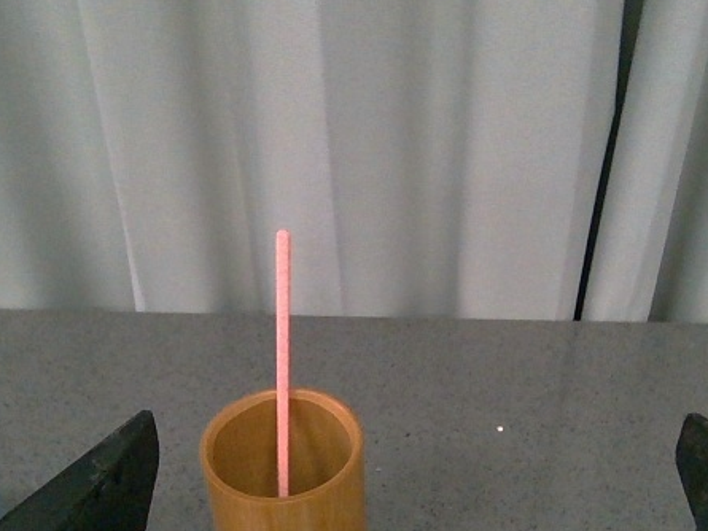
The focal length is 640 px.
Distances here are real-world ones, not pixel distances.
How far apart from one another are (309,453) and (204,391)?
219 mm

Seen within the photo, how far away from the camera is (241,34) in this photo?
534 millimetres

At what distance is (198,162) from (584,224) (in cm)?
36.8

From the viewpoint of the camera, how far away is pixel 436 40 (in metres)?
0.536

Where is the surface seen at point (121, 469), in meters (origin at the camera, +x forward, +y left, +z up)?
(0.084, 0.031, -0.028)

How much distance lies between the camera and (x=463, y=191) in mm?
591

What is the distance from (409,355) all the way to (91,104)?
1.230 ft

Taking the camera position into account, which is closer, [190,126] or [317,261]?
[190,126]

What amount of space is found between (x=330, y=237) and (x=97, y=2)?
0.277 m

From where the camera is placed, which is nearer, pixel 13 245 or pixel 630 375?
pixel 630 375

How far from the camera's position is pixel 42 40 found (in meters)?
0.569

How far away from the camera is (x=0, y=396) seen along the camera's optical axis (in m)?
0.551

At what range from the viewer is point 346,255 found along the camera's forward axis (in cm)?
62.0

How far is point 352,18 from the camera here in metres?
0.510

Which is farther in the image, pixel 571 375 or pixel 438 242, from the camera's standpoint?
pixel 438 242

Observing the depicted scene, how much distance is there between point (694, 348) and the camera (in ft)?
1.934

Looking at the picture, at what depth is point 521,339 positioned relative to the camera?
24.00 inches

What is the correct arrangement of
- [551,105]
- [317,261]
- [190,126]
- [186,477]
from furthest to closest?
[317,261], [190,126], [551,105], [186,477]

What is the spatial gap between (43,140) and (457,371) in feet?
1.485

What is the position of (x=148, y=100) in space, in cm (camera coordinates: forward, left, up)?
(55.3, 17.8, 14.3)

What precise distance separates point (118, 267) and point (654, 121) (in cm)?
53.9

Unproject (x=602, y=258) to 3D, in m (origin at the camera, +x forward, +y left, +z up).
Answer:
(0.620, -0.243, 0.007)

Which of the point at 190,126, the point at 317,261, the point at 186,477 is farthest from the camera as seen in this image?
the point at 317,261
